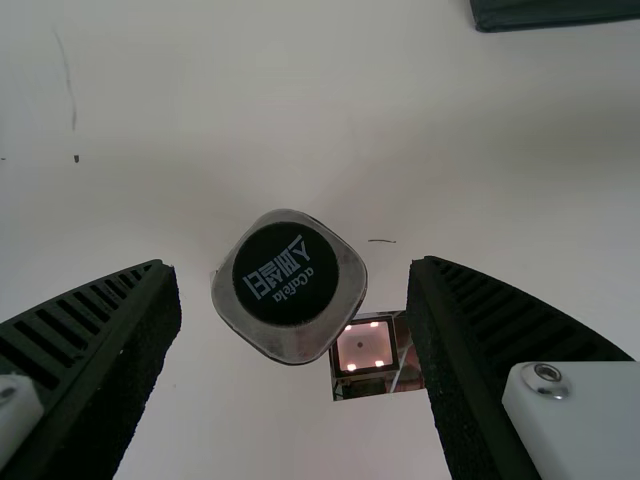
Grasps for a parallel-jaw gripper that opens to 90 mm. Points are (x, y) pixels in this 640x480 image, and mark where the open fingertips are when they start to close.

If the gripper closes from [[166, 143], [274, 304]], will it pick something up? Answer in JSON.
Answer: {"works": false, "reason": "finger_hits_object"}

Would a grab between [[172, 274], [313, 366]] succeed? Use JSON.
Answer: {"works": false, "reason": "slips"}

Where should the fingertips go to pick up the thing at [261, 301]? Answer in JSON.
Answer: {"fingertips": [[221, 232], [361, 350]]}

